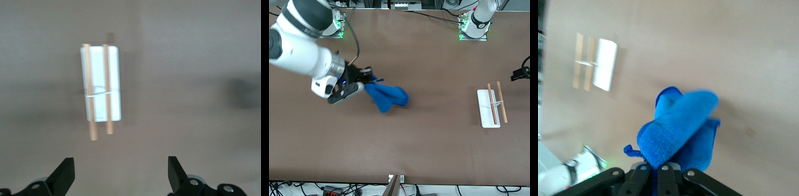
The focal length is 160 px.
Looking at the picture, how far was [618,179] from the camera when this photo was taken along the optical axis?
105mm

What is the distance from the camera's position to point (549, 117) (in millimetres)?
1126

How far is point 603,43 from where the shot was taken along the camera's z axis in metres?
0.780

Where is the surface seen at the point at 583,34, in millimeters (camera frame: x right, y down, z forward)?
(-469, -351, 857)

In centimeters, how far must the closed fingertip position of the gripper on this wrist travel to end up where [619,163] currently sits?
73.0

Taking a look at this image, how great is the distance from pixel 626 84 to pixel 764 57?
1.802ft

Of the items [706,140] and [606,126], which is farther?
[606,126]

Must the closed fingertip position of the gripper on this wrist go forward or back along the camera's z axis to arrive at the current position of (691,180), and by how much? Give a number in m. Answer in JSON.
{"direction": "back", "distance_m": 0.061}

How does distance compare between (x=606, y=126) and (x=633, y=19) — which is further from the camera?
(x=606, y=126)

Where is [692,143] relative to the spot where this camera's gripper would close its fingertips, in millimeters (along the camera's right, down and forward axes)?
(37, -9, 13)

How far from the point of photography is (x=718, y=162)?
1.785ft

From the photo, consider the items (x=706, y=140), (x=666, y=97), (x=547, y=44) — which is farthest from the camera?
(x=547, y=44)

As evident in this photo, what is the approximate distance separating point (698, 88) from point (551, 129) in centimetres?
114.4

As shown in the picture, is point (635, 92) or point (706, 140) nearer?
point (706, 140)

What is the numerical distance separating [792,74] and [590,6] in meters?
0.938

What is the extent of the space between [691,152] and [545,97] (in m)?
1.334

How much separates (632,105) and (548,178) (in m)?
0.521

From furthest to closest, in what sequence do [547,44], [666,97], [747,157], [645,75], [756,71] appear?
[547,44]
[645,75]
[747,157]
[756,71]
[666,97]

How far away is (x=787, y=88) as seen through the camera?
43.4cm

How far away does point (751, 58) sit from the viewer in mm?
471

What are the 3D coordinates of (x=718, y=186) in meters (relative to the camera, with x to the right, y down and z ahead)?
(0.030, 0.054, 0.096)

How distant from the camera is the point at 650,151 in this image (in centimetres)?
13.5

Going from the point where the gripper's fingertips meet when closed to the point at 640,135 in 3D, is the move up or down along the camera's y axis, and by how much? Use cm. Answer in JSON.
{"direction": "up", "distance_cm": 2.4}

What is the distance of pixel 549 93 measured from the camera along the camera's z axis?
109.9cm

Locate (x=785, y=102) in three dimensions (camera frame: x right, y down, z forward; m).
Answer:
(0.326, 0.011, 0.438)

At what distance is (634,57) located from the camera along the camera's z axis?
693mm

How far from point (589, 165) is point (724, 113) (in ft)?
2.547
